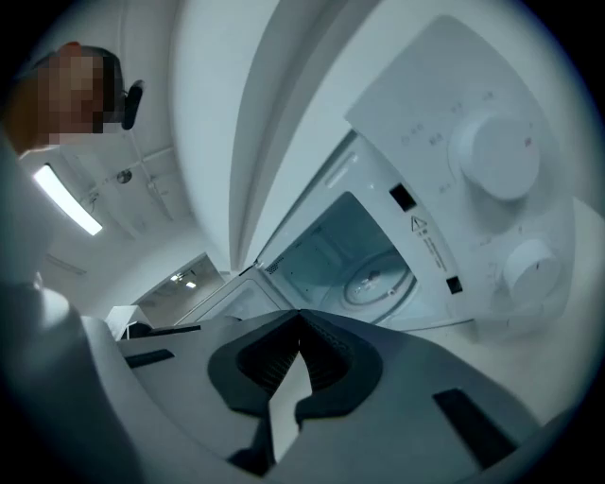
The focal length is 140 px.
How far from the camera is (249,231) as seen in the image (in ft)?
4.38

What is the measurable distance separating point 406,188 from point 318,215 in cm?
9.4

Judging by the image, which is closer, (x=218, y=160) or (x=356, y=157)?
(x=356, y=157)

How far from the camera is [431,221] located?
0.09 m

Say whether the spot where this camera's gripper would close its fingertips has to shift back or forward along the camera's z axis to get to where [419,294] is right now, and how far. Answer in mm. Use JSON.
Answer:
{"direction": "forward", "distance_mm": 60}

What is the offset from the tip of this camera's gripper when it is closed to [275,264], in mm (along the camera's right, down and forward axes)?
(-65, 7, 260)

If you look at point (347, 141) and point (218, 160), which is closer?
point (347, 141)

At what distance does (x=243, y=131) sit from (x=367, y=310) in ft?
2.45

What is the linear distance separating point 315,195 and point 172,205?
344.6cm

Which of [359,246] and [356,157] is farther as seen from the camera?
[359,246]

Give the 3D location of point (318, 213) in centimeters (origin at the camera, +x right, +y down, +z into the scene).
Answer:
(1.7, -3.2, 16.1)

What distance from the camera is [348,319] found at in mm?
84

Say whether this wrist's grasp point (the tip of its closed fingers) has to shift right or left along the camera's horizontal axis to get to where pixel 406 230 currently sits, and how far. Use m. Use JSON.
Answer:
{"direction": "right", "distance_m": 0.095}

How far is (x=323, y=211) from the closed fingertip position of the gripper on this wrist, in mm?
103

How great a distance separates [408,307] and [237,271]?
3155 millimetres

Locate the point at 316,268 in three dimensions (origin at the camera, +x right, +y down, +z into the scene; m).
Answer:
(0.041, 0.088, 0.447)

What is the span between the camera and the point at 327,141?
43.3 cm

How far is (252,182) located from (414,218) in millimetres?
944

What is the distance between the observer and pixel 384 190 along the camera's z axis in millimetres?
104

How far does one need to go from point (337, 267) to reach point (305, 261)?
121mm

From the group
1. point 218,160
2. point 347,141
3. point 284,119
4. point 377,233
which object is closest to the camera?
point 347,141

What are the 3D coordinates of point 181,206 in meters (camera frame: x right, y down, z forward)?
(-2.608, -0.743, 2.466)

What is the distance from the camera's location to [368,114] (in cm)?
6.1

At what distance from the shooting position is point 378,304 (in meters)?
0.23

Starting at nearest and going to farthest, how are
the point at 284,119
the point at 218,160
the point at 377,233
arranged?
1. the point at 377,233
2. the point at 284,119
3. the point at 218,160

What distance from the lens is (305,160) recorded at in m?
0.53

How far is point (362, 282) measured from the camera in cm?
34.3
